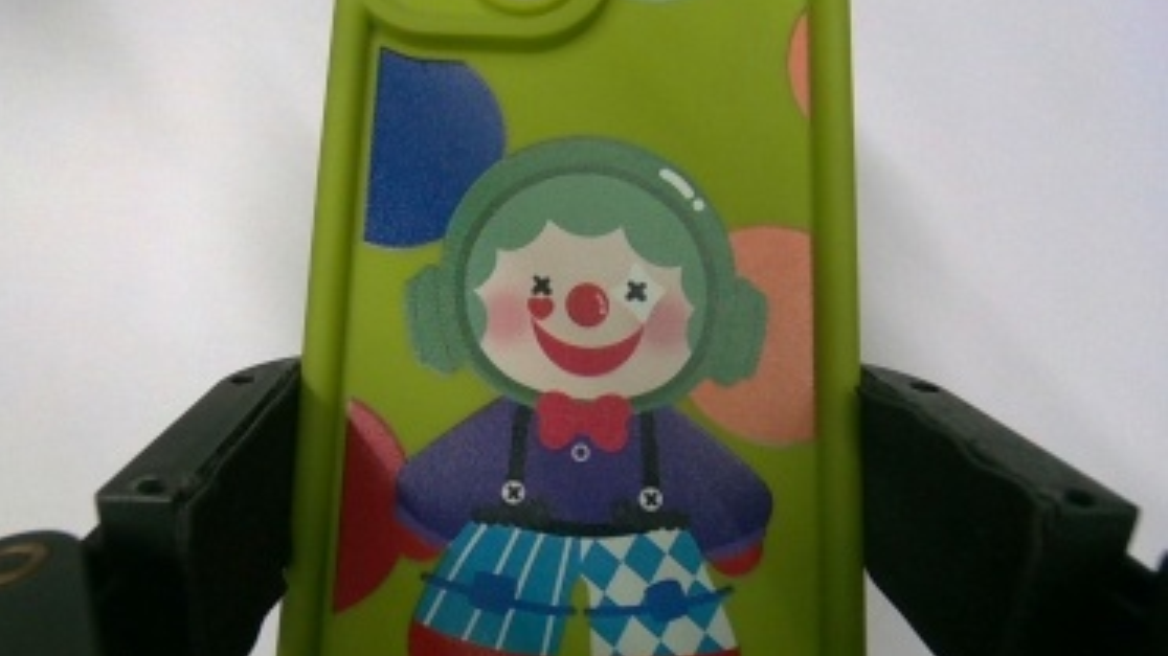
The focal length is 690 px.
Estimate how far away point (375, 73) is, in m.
0.087
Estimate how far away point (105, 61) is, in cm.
17.5
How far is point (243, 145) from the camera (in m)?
0.169
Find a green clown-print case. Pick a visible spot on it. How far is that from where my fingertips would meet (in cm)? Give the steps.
Where the fingertips would meet: pixel (556, 384), depth ≈ 11.2 cm
Green clown-print case: pixel (579, 491), depth ≈ 7.9 cm
Ahead = object depth - fingertip depth = 7.9 - 11.2 = -3.3 cm
Right of the fingertips ≈ 0.0 cm
Down from the fingertips ≈ 1.0 cm
Straight-line distance = √(ahead² + right² + down²) = √((-3.3)² + 0.0² + 1.0²) = 3.4 cm
